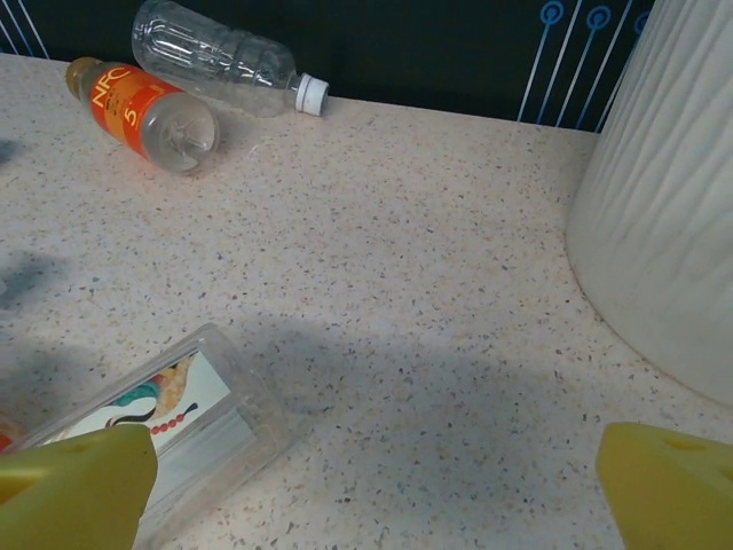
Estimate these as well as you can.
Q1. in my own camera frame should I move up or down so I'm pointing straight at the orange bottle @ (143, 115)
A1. up

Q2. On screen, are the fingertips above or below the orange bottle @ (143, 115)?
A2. Below.

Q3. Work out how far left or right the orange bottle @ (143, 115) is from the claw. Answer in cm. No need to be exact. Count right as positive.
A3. -15

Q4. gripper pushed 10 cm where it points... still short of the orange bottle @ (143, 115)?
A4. Yes.

